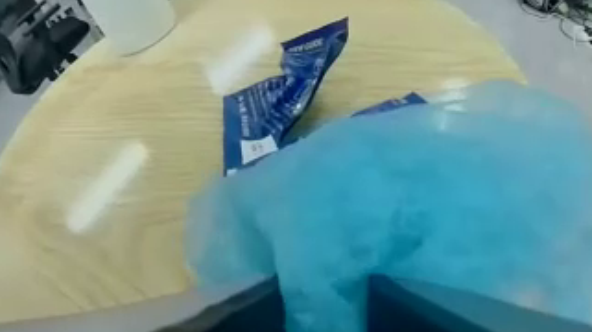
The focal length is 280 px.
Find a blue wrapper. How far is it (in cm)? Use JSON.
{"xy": [286, 93], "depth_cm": 18.6}
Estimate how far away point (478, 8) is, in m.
1.566
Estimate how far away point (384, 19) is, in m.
0.264
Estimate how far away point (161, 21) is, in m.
0.302
